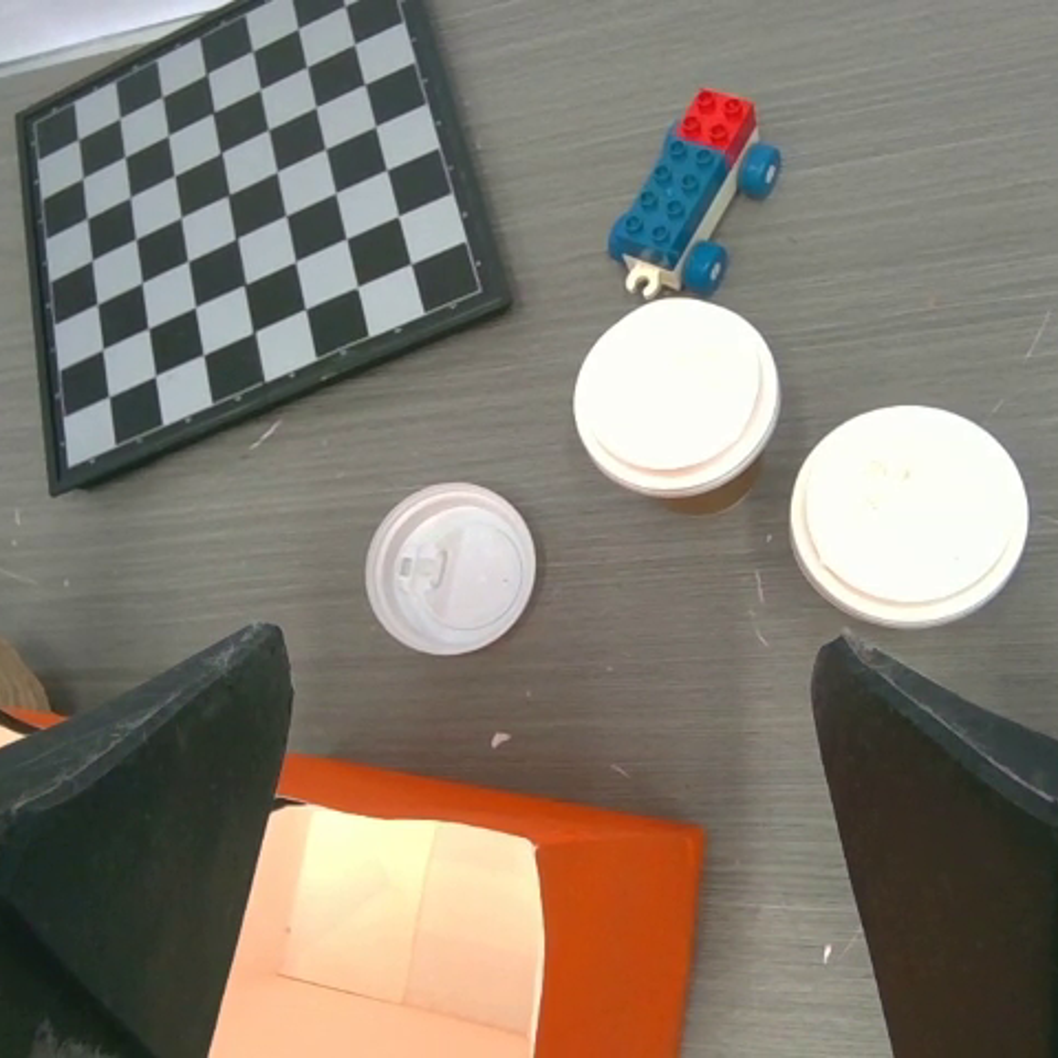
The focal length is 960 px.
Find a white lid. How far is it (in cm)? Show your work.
Location: (452, 541)
Edges: (450, 483), (450, 653)
Span in the image = 653 - 483 = 170 px
Physical span ~ 9.2 cm
Distance from the camera = focal length * physical span / span in the image = 960 * 9.2 / 170 = 52.0 cm
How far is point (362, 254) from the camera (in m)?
0.574
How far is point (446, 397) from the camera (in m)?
0.555
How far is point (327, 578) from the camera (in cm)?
54.6
